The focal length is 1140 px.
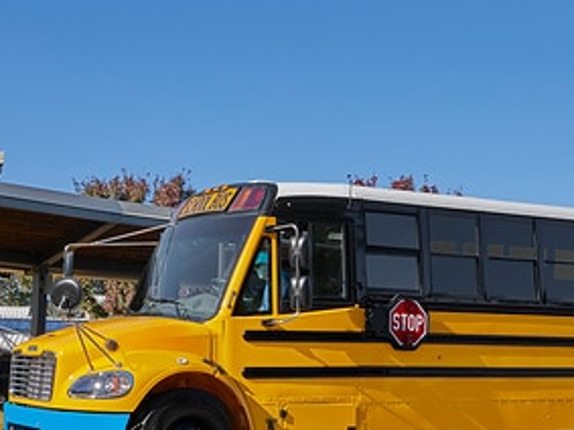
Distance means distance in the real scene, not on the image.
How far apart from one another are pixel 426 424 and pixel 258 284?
2.34 meters

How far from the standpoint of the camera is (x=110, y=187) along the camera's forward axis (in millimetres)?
42458

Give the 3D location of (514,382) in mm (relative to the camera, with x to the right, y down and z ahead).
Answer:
(2390, 1759, 11959)

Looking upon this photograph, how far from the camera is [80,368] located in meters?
9.93

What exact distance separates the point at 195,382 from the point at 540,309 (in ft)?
13.7

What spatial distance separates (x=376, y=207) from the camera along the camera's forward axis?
1128 centimetres

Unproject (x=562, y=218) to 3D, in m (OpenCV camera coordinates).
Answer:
(3.09, 0.03, 12.69)

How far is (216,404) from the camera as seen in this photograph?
1010 centimetres

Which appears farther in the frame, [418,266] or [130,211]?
[130,211]

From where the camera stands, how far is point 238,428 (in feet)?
33.9

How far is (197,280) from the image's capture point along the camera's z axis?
10.8m

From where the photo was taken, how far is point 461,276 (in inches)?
463

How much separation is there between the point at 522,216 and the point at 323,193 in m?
2.59

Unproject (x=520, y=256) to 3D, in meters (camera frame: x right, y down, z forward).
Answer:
(2.52, 0.45, 12.25)

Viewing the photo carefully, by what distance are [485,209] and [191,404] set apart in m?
3.99

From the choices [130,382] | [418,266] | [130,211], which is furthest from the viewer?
[130,211]

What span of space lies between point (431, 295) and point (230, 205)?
2253mm

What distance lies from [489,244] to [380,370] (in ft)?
6.54

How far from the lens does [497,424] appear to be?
11.8 meters

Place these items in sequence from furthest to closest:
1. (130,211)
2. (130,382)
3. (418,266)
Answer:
(130,211)
(418,266)
(130,382)

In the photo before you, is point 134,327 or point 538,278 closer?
point 134,327

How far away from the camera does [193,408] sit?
32.8 ft

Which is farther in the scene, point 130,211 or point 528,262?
point 130,211
